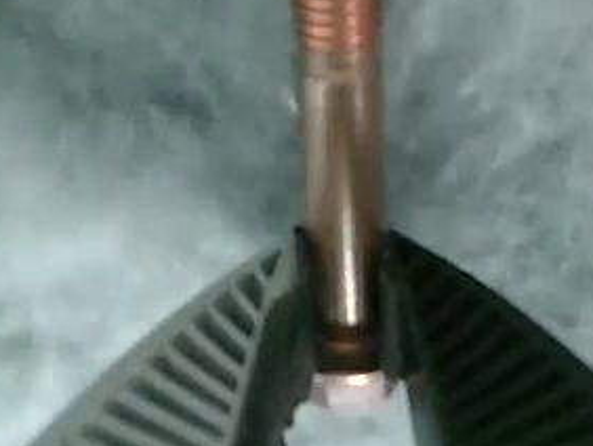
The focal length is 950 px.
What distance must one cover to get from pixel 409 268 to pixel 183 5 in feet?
0.134

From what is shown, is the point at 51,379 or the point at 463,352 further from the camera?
the point at 51,379

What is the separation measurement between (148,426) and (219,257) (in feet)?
0.125

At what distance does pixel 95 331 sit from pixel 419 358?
0.054 m

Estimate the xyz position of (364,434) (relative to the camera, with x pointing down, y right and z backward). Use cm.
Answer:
(3.3, 1.1, -15.2)

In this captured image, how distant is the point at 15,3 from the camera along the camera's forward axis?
0.109 m

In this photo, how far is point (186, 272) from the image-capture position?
0.437 feet

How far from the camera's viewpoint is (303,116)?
0.365ft

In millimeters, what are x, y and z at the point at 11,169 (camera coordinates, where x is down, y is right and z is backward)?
(-7, -35, -123)

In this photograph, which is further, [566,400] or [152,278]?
[152,278]

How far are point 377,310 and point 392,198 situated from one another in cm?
1.5

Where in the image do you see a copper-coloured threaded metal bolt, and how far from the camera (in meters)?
(335, 28), 0.103 meters

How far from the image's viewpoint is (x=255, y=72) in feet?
0.374

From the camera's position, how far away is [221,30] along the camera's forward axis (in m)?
0.111

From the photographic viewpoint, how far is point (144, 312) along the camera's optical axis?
13.8cm

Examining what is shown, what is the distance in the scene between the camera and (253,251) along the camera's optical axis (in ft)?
0.429

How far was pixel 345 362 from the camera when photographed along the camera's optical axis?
12.4 cm
